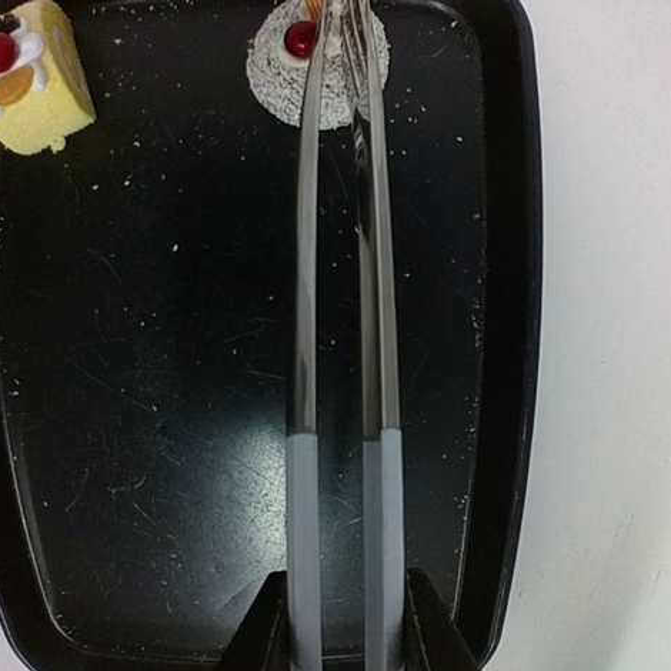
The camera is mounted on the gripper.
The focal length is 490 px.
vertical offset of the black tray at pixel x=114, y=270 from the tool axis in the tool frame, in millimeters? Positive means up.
34
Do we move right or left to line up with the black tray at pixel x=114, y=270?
left
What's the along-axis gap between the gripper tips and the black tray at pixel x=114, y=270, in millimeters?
115
